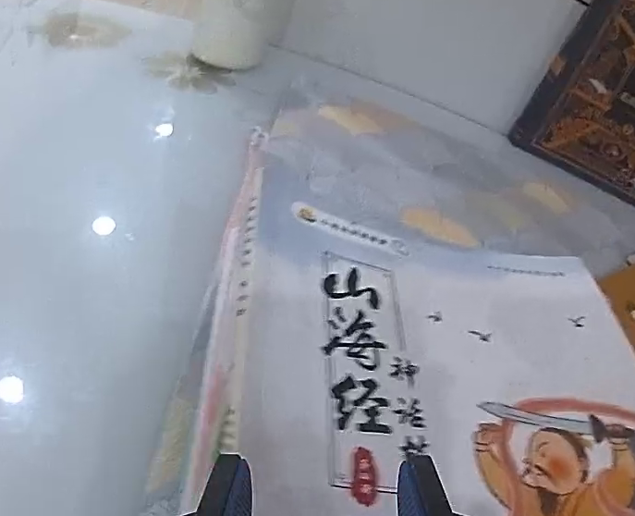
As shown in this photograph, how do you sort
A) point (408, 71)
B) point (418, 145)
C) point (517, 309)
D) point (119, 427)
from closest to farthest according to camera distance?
point (119, 427), point (517, 309), point (418, 145), point (408, 71)

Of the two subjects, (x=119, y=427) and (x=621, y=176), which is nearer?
(x=119, y=427)

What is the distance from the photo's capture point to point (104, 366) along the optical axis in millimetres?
221

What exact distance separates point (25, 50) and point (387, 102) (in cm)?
33.2

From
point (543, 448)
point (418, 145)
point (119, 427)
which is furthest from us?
point (418, 145)

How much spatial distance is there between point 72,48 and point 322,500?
0.430 m

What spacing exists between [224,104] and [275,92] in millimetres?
60

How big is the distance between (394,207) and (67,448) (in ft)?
0.823

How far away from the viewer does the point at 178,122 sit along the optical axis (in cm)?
38.1

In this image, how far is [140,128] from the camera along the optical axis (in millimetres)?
363

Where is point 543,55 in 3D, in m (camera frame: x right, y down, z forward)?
(0.225, -0.210, 0.517)

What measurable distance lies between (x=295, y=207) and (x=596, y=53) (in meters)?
0.422

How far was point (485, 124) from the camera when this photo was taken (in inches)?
22.64

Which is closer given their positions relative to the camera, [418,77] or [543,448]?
[543,448]

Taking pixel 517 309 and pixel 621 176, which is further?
pixel 621 176

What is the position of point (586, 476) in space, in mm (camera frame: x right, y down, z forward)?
(92, 72, 167)

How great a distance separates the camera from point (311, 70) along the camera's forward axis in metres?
0.526

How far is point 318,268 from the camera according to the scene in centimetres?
20.6

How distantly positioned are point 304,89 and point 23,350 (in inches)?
13.66

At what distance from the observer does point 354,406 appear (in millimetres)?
169

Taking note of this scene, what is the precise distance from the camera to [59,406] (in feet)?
0.656

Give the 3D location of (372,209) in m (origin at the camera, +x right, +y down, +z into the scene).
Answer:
(0.034, -0.031, 0.353)

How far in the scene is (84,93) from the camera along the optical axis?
375mm
